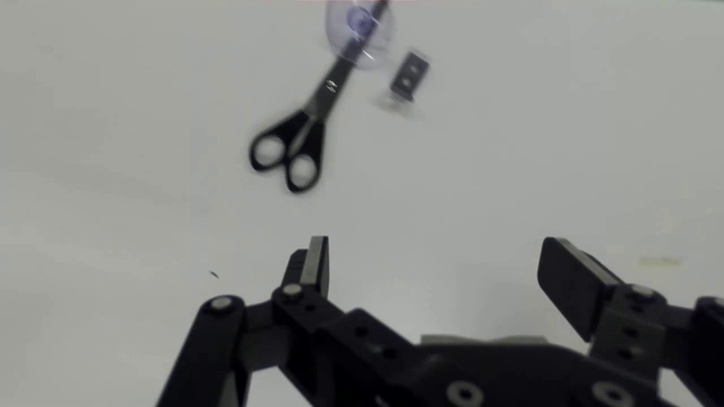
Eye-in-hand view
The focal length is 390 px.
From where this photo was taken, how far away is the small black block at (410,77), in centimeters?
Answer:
around 25.9cm
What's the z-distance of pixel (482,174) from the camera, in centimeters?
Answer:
around 28.6cm
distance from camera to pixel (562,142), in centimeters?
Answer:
around 28.0cm
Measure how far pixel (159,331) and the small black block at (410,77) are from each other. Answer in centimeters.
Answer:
around 28.4cm
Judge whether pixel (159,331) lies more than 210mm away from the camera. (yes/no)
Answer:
yes
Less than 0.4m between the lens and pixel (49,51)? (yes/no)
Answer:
yes
